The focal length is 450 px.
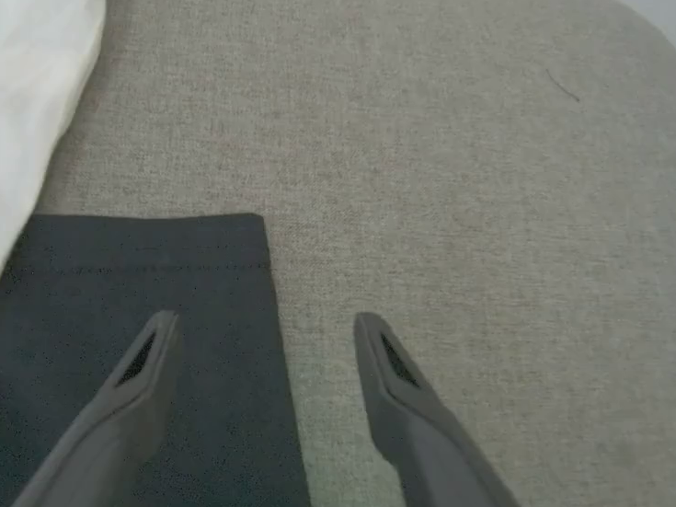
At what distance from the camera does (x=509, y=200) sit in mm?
194

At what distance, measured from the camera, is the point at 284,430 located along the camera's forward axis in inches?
5.11

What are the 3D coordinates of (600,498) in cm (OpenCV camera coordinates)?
(8.6, 8.1, 15.9)

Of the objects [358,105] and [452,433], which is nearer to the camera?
[452,433]

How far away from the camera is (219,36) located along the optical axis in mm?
183

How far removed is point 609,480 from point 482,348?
0.061m

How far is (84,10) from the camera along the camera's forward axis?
0.505 ft

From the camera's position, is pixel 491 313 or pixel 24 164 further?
pixel 491 313

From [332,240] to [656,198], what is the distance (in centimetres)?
16.1

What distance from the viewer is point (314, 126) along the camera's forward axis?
0.177 metres

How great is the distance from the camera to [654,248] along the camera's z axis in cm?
21.2

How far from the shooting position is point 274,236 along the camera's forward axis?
0.153m

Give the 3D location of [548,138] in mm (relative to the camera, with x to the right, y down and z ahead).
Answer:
(91, -50, 216)

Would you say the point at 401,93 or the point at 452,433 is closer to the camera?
the point at 452,433

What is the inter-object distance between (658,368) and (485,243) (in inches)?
3.22

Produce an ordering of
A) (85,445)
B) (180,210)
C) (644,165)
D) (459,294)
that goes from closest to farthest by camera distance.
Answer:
(85,445) < (180,210) < (459,294) < (644,165)

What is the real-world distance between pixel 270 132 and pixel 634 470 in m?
0.175

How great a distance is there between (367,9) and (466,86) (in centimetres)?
5.8

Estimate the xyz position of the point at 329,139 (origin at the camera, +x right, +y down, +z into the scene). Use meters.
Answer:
(-0.004, -0.044, 0.177)

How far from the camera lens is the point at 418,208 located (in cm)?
17.7

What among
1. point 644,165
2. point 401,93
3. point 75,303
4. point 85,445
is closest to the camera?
point 85,445

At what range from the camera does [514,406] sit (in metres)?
0.160

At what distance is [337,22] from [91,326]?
0.166 meters
